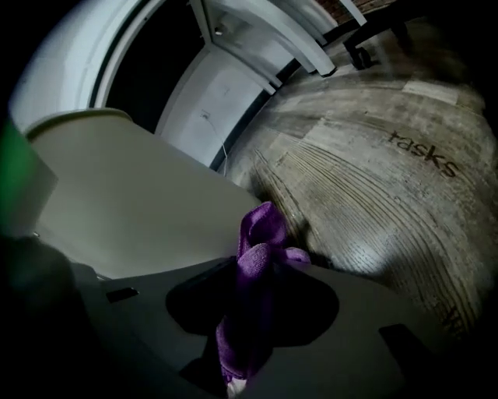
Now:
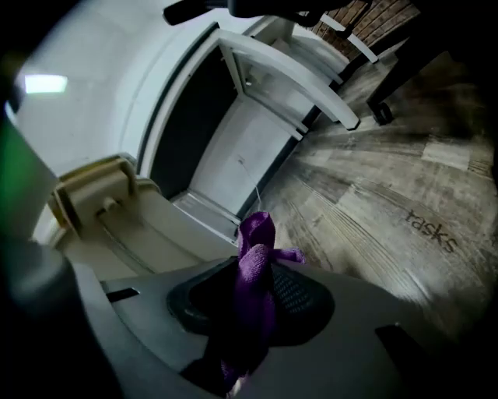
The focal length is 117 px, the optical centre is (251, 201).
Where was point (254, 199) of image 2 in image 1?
[222, 158]
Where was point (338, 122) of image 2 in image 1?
[314, 72]
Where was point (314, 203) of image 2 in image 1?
[279, 144]
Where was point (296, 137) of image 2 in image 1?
[268, 91]
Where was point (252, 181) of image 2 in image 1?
[219, 139]
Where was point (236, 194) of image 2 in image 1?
[203, 154]
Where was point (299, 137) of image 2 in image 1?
[272, 91]
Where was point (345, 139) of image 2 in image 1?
[319, 84]
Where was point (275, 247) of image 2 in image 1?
[238, 197]
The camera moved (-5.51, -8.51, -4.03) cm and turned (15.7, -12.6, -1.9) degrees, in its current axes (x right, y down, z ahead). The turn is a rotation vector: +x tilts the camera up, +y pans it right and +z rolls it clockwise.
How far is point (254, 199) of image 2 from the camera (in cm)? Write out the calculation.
Same point in image 1: (222, 158)
Lens distortion: small
Without the rotation = (222, 158) rotated by (-15.7, 12.6, 1.9) degrees = (250, 192)
Shift in y = 192 - 199 = -7 px, too small to triangulate
Estimated depth ≈ 130.9 cm
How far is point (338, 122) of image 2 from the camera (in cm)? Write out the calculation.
Same point in image 1: (314, 72)
Lens distortion: too large to triangulate
Estimated depth ≈ 49.7 cm
